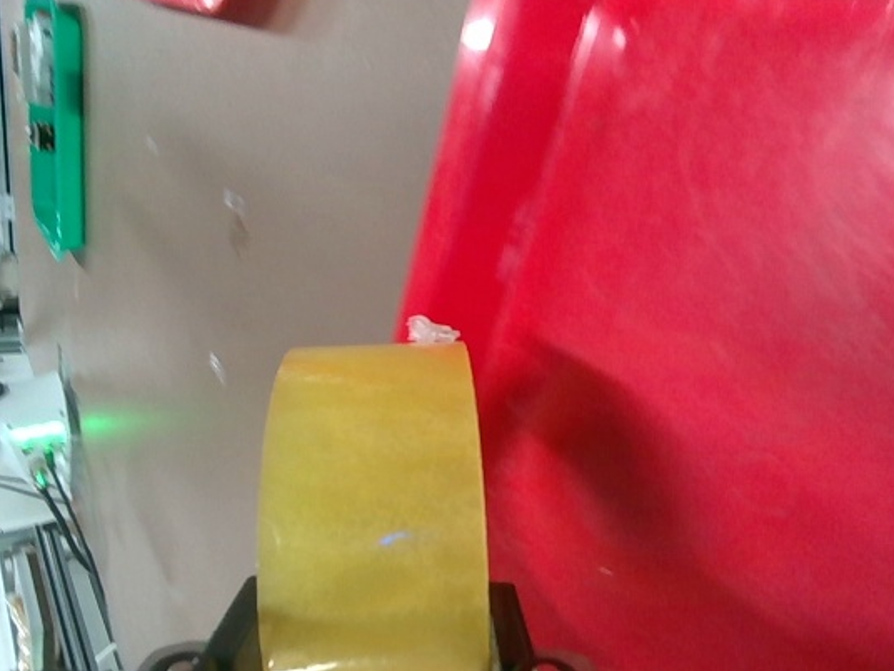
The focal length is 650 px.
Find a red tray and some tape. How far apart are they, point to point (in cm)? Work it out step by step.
Red tray: pixel (688, 251), depth ~ 17.9 cm
Tape: pixel (374, 526), depth ~ 12.8 cm
Offset across the image ~ 10.5 cm
Depth offset = 17.9 - 12.8 = 5.1 cm
Distance = sqrt(offset across the image**2 + depth offset**2) = sqrt(10.5**2 + 5.1**2) = 11.7 cm
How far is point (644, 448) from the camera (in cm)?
19.7
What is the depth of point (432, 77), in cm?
26.4
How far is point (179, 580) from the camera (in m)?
0.647
